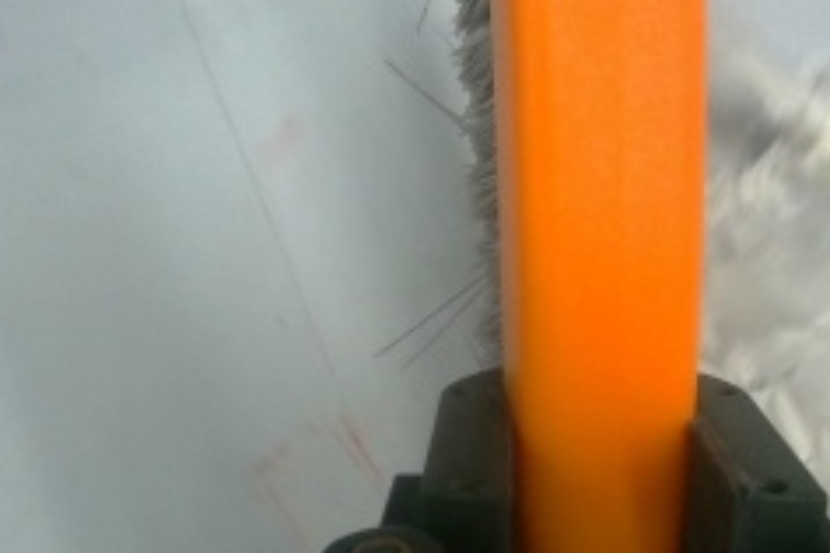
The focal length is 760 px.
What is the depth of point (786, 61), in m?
0.19
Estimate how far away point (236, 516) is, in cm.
17.5
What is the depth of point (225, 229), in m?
0.19
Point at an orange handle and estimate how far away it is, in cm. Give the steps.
Pixel: (600, 50)
Edge pixels: (509, 392), (691, 392)
Apparent size = 691 - 509 = 182 px
Real size ≈ 2.1 cm
Distance from the camera = focal length · real size / apparent size = 760 · 2.1 / 182 = 8.8 cm
